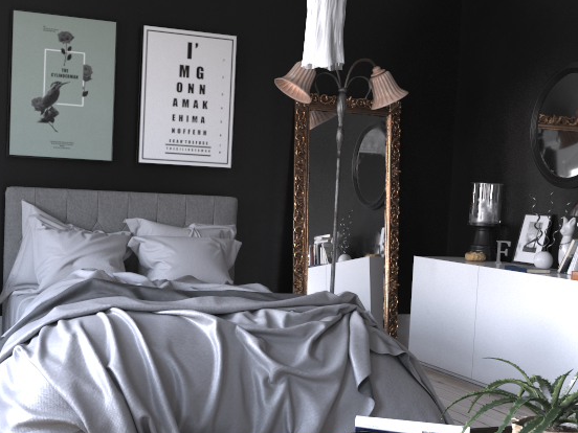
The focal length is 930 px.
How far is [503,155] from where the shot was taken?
7683mm

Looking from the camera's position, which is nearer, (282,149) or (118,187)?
(118,187)

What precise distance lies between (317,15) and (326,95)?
4040 mm

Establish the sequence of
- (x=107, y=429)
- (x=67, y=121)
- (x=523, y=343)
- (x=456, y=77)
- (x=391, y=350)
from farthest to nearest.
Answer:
(x=456, y=77) → (x=67, y=121) → (x=523, y=343) → (x=391, y=350) → (x=107, y=429)

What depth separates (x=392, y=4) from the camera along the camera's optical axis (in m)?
8.08

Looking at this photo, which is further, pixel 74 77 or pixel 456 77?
pixel 456 77

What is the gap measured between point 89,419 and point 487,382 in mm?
3388

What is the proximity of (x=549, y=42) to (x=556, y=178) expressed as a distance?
107cm

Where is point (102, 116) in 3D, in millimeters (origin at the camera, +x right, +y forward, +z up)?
(-1423, 7092, 759)

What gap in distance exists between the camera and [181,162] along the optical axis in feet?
24.1

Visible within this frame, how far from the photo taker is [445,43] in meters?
8.30

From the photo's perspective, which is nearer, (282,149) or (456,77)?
(282,149)

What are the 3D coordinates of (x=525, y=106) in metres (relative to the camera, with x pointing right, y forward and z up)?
(1.87, 7.45, 0.87)

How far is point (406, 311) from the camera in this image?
8.26 m

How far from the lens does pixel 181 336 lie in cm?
470

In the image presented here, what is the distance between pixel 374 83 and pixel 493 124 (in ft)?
3.98

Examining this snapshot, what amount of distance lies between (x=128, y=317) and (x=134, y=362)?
0.95 feet

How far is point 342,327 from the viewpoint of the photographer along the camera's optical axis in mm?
5041

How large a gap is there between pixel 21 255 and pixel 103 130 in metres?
1.16

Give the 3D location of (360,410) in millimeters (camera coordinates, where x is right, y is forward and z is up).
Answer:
(374, 4806, -1013)

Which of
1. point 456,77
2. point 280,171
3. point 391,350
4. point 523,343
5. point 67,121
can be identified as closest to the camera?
point 391,350

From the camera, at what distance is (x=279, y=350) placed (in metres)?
4.82

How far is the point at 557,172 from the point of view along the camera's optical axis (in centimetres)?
700
